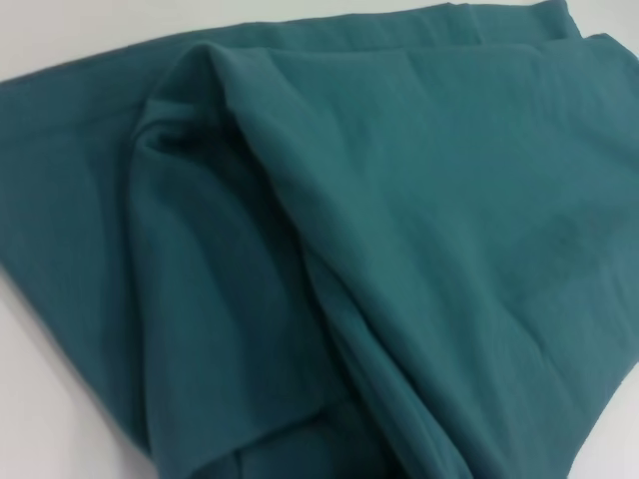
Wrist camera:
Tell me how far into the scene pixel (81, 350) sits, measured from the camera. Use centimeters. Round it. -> The depth is 19 centimeters.
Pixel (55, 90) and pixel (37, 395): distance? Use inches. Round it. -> Approximately 5 inches.
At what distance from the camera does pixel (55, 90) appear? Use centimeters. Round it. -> I'd estimate 23 centimeters.
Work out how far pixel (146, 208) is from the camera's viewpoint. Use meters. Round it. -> Somewhere near 0.22 meters.
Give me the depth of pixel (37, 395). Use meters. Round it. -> Estimated at 0.18 meters.
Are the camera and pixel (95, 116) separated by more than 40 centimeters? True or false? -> false
